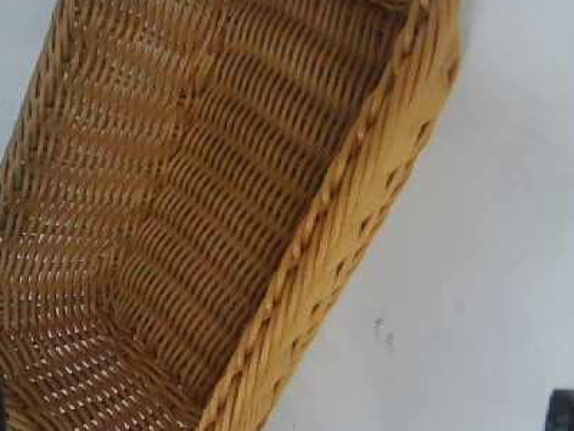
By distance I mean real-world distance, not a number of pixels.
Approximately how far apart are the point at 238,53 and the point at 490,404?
0.666 ft

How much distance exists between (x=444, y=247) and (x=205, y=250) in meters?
0.128

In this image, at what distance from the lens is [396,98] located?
0.229m

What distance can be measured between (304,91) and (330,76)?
0.015 m

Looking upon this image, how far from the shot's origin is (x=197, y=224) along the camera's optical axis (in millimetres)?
381

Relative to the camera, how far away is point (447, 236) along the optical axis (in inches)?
12.02

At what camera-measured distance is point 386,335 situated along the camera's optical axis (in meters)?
0.319

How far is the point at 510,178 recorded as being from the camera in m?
0.292

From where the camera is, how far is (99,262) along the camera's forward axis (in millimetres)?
411

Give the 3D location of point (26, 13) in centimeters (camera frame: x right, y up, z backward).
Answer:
(-16.7, 12.9, -47.6)

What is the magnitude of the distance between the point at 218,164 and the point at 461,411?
0.168 m

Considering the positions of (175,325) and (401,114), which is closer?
(401,114)

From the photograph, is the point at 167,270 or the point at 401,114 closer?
the point at 401,114

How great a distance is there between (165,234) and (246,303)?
0.066 m

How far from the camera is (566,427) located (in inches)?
4.40

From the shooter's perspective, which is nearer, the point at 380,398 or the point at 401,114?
the point at 401,114

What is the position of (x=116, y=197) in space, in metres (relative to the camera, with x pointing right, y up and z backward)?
(-0.092, 0.009, -0.395)

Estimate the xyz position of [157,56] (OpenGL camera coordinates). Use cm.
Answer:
(-6.5, 7.9, -37.1)

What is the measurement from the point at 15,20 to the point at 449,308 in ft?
1.134

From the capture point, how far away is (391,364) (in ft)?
1.042

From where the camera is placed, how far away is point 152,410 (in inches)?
14.47
